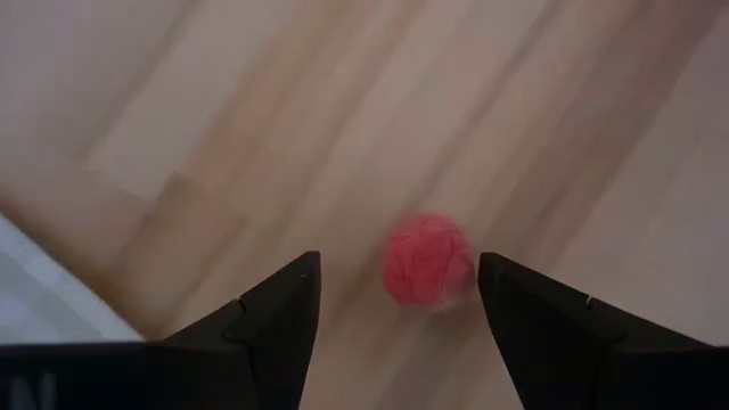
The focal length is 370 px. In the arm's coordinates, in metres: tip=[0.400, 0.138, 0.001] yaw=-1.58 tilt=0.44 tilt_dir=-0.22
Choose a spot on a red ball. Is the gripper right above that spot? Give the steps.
Red ball: at (427, 262)
Where the gripper would land: (401, 273)
Gap right in the image ≈ 0.006 m
Gap up in the image ≈ 0.003 m
Image right, in the arm's axes = (cos(yaw), sin(yaw)) = (cos(-1.58), sin(-1.58)) = (-0.009, -1.000)
Image up, in the arm's axes = (-sin(yaw), cos(yaw)) = (1.000, -0.009)
Move = gap right × image right + gap up × image up = 0.006 × (-0.009, -1.000) + 0.003 × (1.000, -0.009) = (0.003, -0.006) m
Target = tip + move = (0.400, 0.138) + (0.003, -0.006) = (0.403, 0.132) m
Length of the move = √(0.003² + (-0.006)²) = 0.007 m
Lined up (within 0.02 m)? 0.007 < 0.02, so yes
